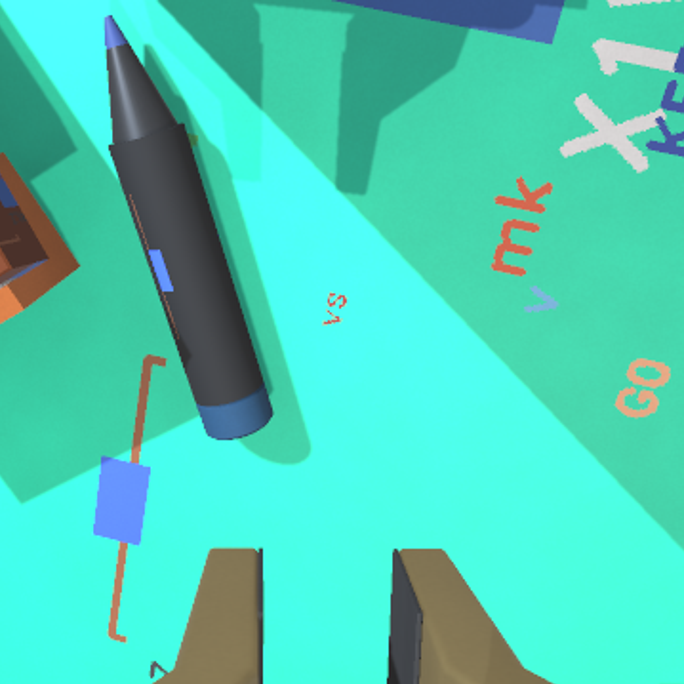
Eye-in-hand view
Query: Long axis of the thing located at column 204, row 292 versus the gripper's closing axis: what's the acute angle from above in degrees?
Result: 73°
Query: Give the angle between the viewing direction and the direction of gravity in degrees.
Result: 22°
